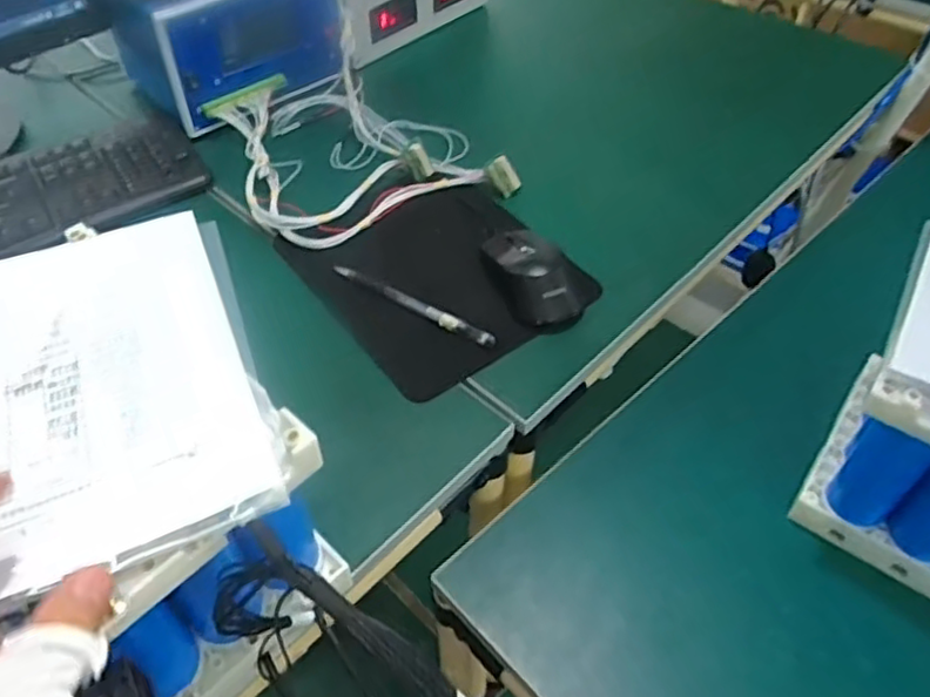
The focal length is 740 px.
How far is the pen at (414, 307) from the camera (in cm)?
61.6
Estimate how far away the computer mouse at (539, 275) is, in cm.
61.6
